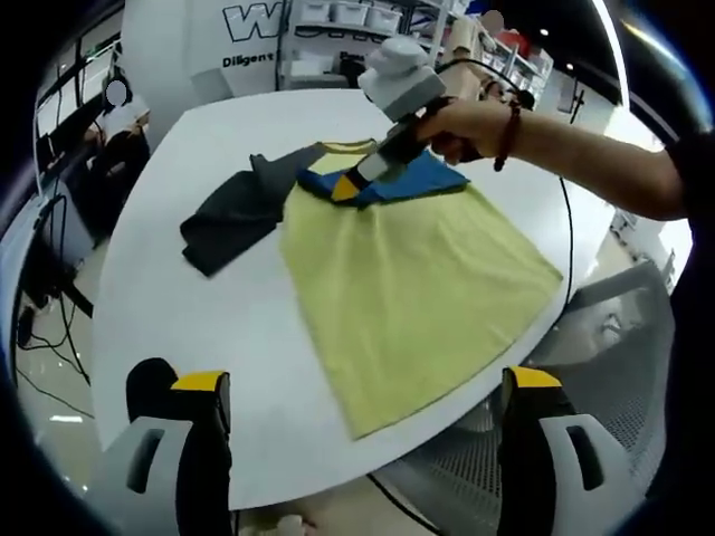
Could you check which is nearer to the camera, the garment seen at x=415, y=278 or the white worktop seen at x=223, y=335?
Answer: It's the white worktop.
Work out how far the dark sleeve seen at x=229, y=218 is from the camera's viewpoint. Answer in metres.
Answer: 0.242 m.
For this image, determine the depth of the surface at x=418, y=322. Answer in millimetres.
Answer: Roughly 210 mm.
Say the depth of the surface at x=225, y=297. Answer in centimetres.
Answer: Looks like 19.5 cm.
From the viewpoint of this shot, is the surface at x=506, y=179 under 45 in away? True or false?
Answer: True.
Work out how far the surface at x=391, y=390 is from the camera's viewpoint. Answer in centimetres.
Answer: Roughly 16.9 cm from the viewpoint.
